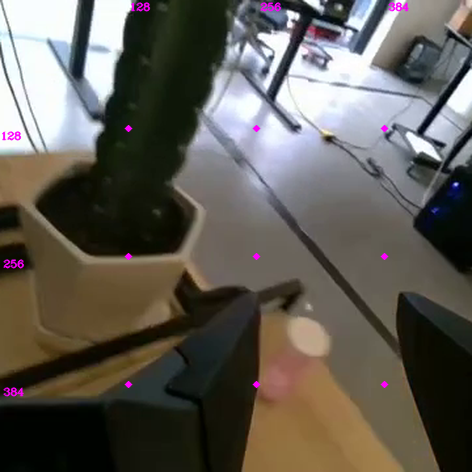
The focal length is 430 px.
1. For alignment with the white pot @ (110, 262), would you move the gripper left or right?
Left.
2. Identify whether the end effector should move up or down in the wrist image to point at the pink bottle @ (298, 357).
Down.
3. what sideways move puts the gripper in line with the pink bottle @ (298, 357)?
Left: 0.9cm.
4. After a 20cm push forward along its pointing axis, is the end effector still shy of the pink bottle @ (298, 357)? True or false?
False.
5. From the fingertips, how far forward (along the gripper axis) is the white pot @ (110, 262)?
Approximately 18.0cm.
